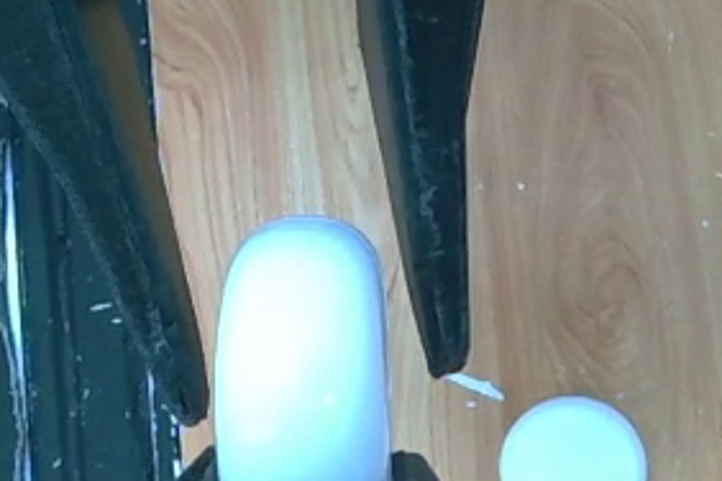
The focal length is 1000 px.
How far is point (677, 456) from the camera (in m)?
0.35
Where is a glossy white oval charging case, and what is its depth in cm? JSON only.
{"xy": [300, 367], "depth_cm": 11.2}
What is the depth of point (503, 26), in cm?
37.3
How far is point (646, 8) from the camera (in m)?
0.36
